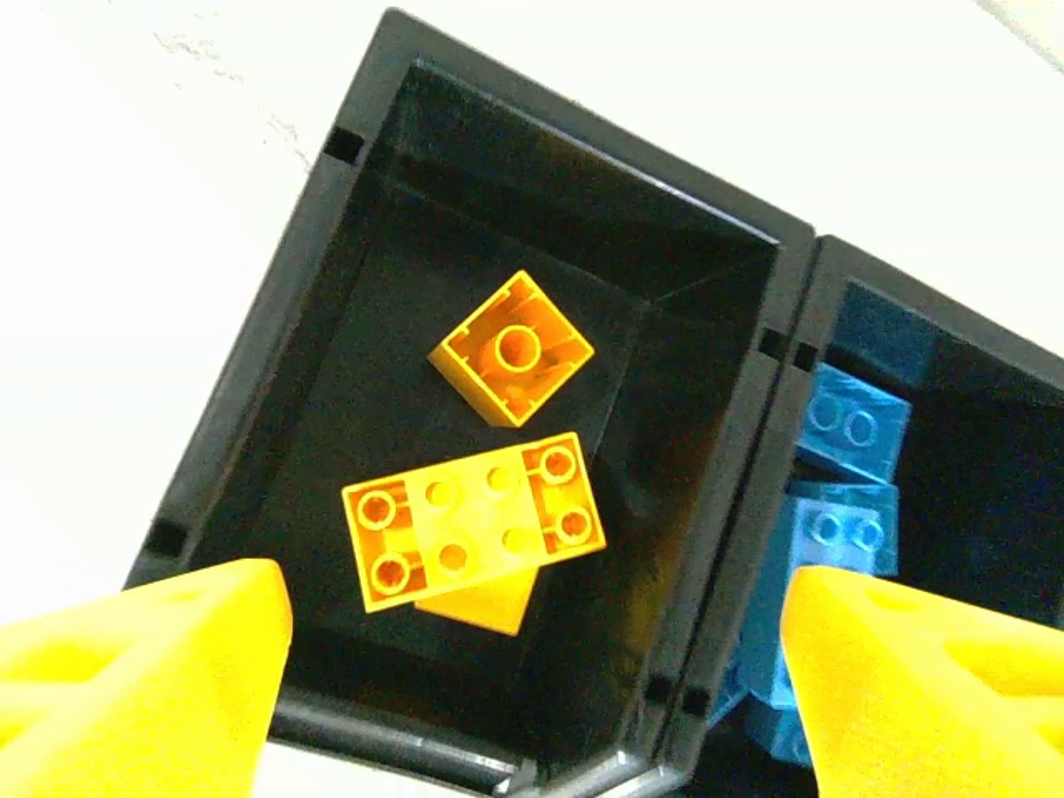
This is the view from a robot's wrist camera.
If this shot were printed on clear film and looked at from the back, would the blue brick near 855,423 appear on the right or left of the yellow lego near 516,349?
left
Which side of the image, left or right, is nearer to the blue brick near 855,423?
right
